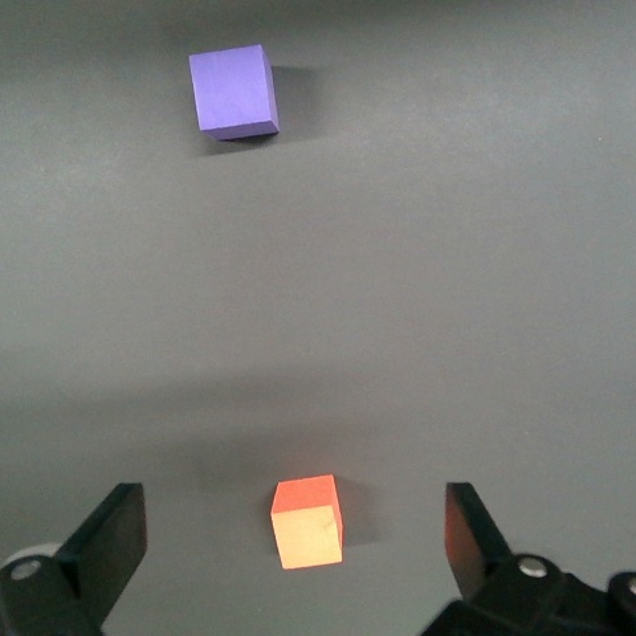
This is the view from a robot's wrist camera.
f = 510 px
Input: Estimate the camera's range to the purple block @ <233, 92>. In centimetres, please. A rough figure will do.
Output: 42 centimetres
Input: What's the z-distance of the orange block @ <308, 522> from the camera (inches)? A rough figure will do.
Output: 19 inches
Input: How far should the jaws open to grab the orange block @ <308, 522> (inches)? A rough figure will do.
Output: 3 inches
